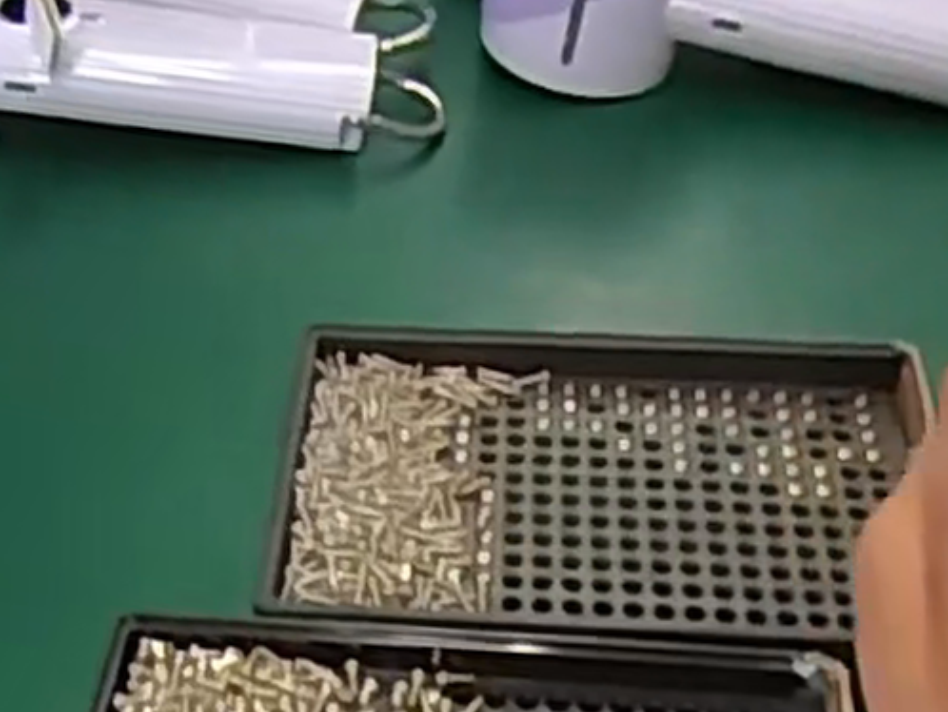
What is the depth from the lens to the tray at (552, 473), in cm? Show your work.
Edges: (285, 449), (891, 493)
Real size parallel to the image plane ≈ 13.1 cm
Apparent size = √((891 - 285)² + (493 - 449)²) = 608 px
Focal length ≈ 1510 px
Distance from the camera = focal length × real size / apparent size = 1510 × 13.1 / 608 = 32.5 cm
